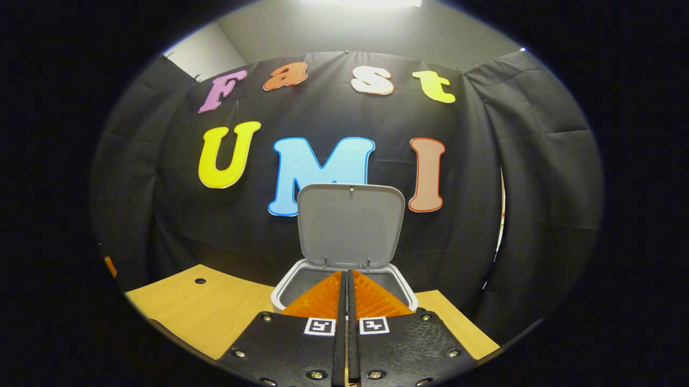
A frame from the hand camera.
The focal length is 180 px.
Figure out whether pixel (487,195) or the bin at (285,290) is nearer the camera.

The bin at (285,290).

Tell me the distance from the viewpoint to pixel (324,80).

Approximately 55 cm.

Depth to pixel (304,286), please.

Approximately 32 cm.

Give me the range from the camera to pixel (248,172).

Approximately 53 cm.

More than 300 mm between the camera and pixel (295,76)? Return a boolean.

True

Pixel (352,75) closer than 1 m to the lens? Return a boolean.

True

